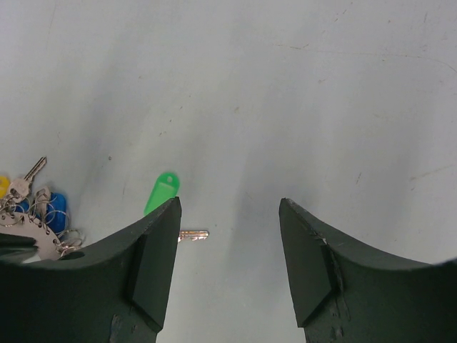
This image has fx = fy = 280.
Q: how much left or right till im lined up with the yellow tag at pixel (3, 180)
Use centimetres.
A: 24.3 centimetres left.
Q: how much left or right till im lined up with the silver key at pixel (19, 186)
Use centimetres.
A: 22.1 centimetres left.
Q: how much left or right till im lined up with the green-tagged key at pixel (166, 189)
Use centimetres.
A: 5.8 centimetres left.
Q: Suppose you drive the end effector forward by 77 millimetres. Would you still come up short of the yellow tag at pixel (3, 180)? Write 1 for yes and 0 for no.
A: 1
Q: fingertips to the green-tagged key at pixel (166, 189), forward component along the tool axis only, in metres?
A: Approx. 0.068 metres.
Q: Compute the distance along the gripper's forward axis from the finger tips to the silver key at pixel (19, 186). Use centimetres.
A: Something like 9.1 centimetres.
